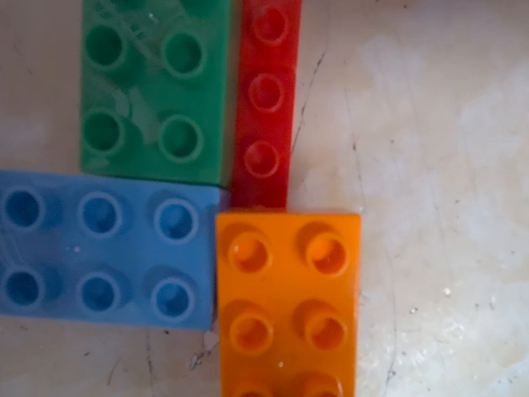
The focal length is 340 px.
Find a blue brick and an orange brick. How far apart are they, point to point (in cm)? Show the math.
Blue brick: pixel (52, 246), depth ≈ 7.4 cm
Orange brick: pixel (288, 258), depth ≈ 7.1 cm
Difference across the image ≈ 5.2 cm
Depth difference = 7.4 - 7.1 = 0.3 cm
Distance = √(difference across the image² + depth difference²) = √(5.2² + 0.3²) = 5.2 cm
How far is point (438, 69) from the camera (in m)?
0.11
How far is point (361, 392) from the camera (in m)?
0.12
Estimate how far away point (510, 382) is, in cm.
12.3
